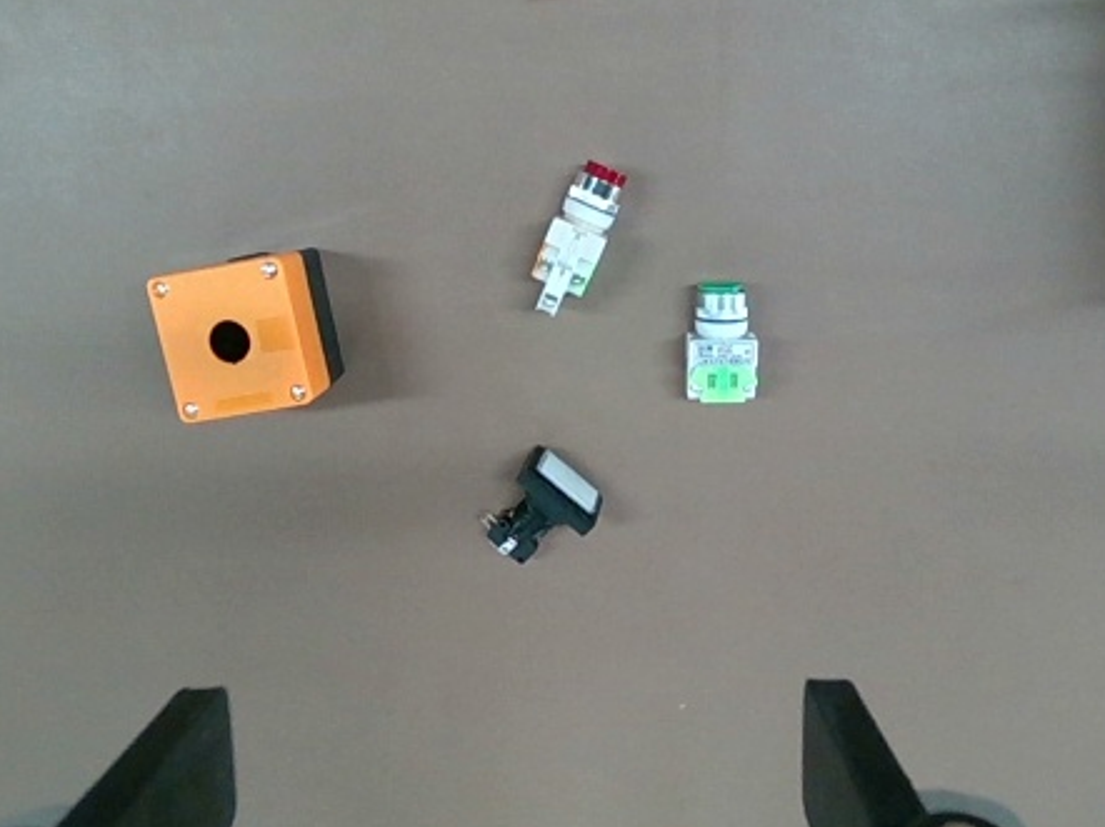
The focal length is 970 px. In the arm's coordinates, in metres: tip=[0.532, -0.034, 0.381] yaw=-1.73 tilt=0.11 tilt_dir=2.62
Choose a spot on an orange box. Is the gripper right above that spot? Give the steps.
Orange box: at (246, 331)
Going straight down, the gripper lands at: (594, 317)
Offset right in the picture ≈ -0.173 m
Offset up in the picture ≈ 0.008 m
Picture right, in the arm's axes = (cos(yaw), sin(yaw)) = (cos(-1.73), sin(-1.73)) = (-0.159, -0.987)
Picture up, in the arm's axes = (-sin(yaw), cos(yaw)) = (0.987, -0.159)
Move = offset right · picture right + offset up · picture up = -0.173 · (-0.159, -0.987) + 0.008 · (0.987, -0.159) = (0.035, 0.169) m
New position = tip + move = (0.532, -0.034) + (0.035, 0.169) = (0.567, 0.135) m
Length of the move = √(0.035² + 0.169²) = 0.173 m
Lined up (within 0.02 m)? 0.173 ≥ 0.02, so no
